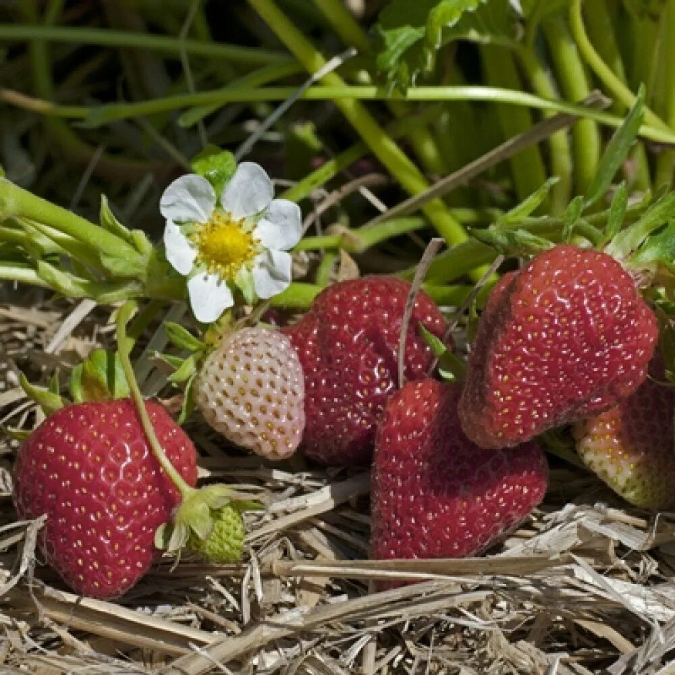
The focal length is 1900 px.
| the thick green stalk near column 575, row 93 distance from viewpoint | 38.7 centimeters |
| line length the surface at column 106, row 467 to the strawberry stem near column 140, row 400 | 1.3 centimeters |
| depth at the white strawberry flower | 34.3 centimeters |
